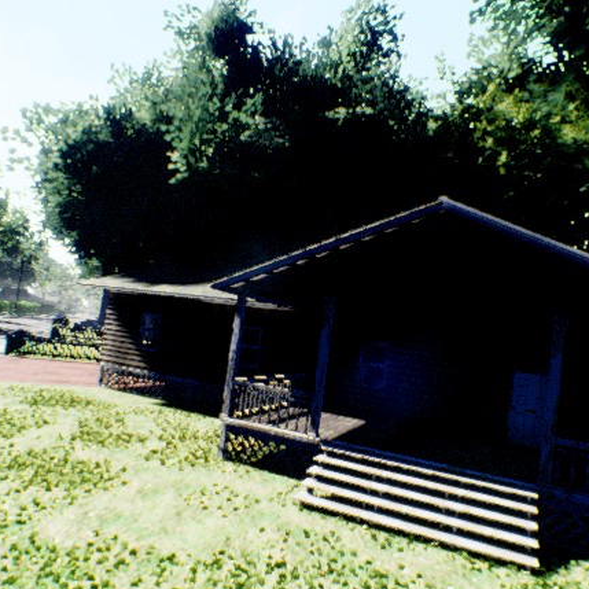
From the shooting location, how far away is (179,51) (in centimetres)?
2874

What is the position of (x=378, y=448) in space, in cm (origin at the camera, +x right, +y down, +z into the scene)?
(204, 375, 1031)

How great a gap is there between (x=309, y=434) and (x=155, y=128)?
1991cm

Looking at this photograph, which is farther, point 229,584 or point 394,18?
point 394,18

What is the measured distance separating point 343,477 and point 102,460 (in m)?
5.62

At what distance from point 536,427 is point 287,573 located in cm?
986

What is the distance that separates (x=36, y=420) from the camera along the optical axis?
13077mm

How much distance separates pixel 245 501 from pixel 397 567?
3306 millimetres

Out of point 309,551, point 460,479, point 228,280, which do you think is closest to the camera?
point 309,551

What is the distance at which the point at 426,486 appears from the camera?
8.52m

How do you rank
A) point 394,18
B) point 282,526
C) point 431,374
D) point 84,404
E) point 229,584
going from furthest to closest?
point 394,18 > point 84,404 > point 431,374 > point 282,526 > point 229,584

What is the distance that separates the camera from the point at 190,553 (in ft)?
20.9

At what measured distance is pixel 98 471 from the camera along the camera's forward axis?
9305 mm

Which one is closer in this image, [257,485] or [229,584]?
[229,584]

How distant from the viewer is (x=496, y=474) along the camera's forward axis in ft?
30.0

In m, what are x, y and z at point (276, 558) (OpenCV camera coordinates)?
(-0.26, 4.09, 6.57)

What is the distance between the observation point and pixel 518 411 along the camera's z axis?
510 inches

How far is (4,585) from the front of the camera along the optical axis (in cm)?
530

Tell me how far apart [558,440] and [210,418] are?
11.6m

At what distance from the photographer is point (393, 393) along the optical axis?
14.6 meters

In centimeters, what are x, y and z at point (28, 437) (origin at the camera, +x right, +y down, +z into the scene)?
(-677, 370, 1139)

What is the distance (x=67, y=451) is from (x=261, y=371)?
7.51 m

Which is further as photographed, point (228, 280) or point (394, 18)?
point (394, 18)
